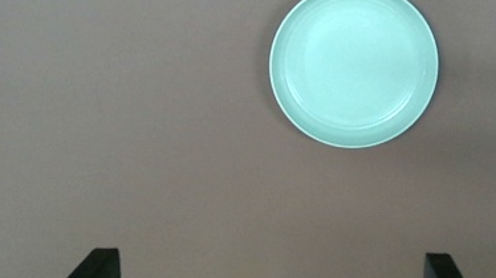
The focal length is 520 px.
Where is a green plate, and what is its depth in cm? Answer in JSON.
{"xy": [353, 54], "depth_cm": 63.0}
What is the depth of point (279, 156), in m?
0.663
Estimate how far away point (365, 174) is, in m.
0.663
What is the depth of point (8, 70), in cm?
65.2
